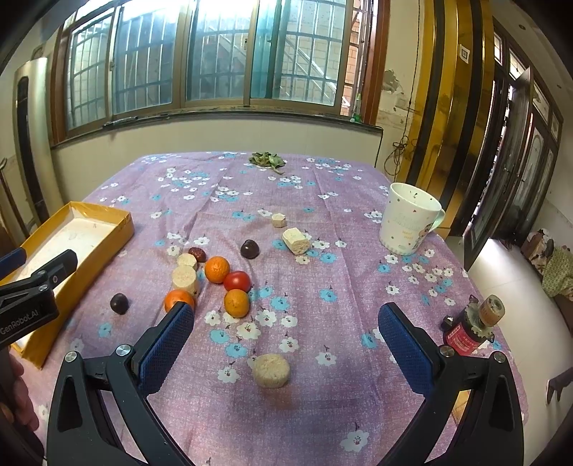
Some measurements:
- the round rice cake at (271, 370) vs the whole mug at (408, 224) nearer: the round rice cake
- the round rice cake at (271, 370) / the point at (306, 415) distance: 57 mm
- measured depth of the red tomato at (237, 281): 250 mm
